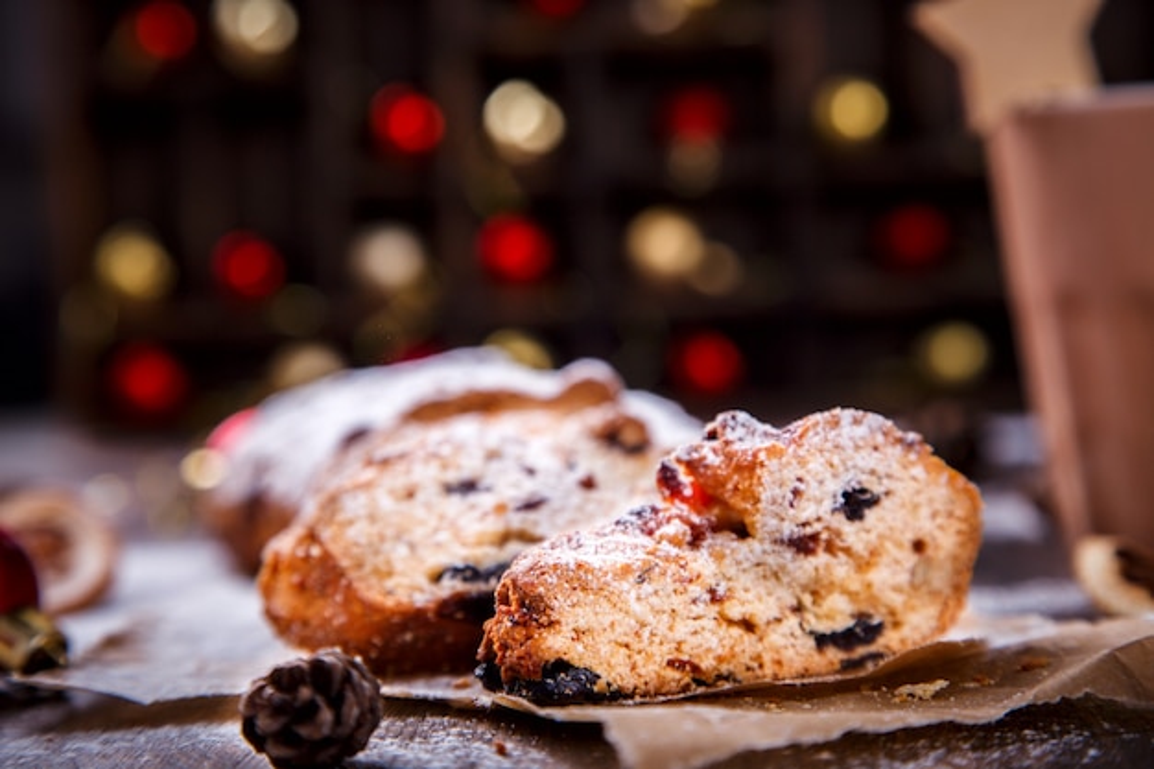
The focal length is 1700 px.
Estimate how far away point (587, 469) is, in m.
0.395
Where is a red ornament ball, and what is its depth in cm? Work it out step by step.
Pixel: (148, 378)
Edges: (113, 358), (183, 401)
Size in pixels = √((183 − 113)² + (401 − 358)²) = 82 px
Physical size ≈ 3.5 cm
Depth = focal length × physical size / size in pixels = 1700 × 3.5 / 82 = 72.6 cm
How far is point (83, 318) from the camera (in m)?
0.732
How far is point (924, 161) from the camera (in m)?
0.755
